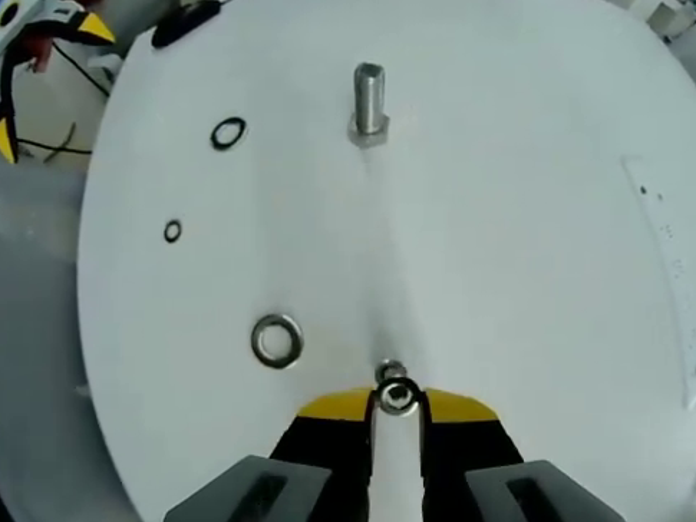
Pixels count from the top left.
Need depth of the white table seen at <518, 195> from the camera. 204 mm.
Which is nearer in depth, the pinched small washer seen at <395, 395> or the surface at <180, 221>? Going with the pinched small washer seen at <395, 395>.
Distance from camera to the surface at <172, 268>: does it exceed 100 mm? Yes
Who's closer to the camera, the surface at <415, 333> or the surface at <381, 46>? That's the surface at <415, 333>.
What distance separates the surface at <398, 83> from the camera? Somewhere near 234 mm.
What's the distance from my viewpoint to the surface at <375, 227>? Maybe 204 mm.
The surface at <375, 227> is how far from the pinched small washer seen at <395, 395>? About 116 mm.
